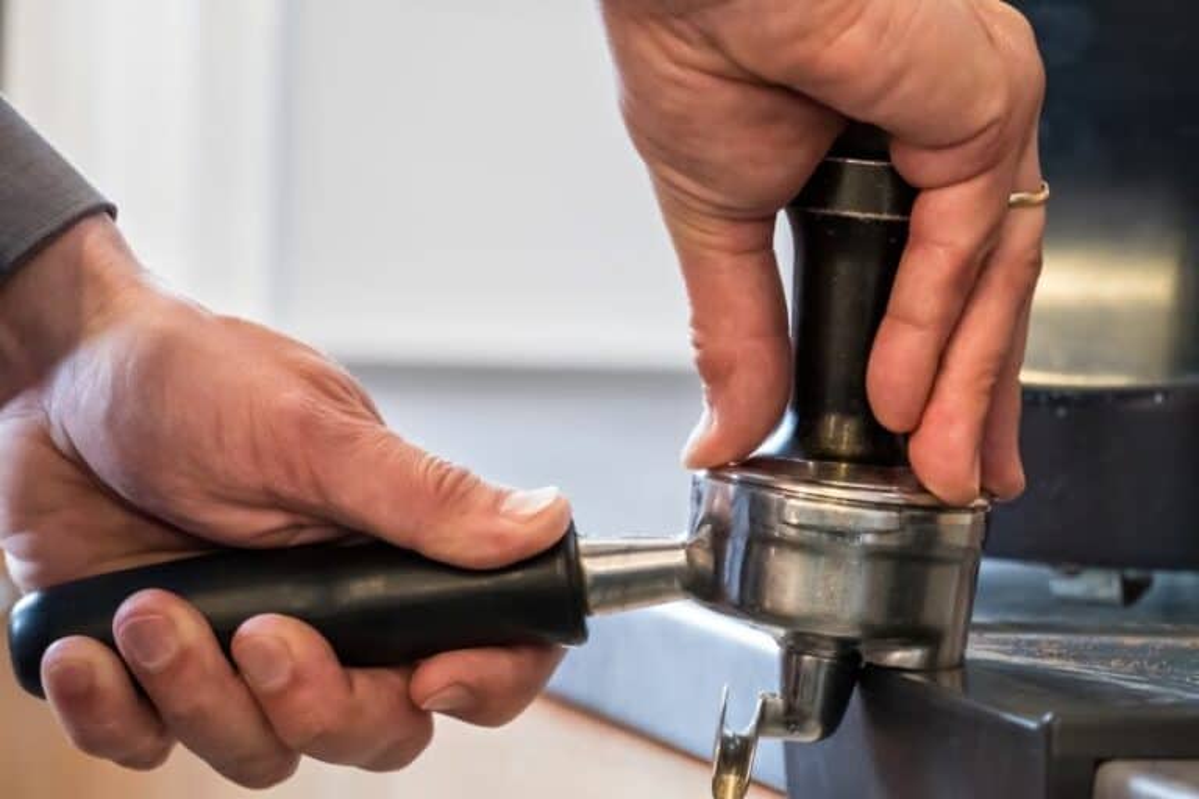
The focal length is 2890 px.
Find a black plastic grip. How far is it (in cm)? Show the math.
Location: (331, 600)
Endpoints: (13, 609), (584, 595)
Span in the image = √((584 - 13)² + (609 - 595)²) = 571 px
Physical span ≈ 12.3 cm
Distance = focal length · physical span / span in the image = 2890 · 12.3 / 571 = 62.3 cm
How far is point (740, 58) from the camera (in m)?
0.624
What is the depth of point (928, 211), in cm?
61.8
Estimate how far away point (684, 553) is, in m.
0.614
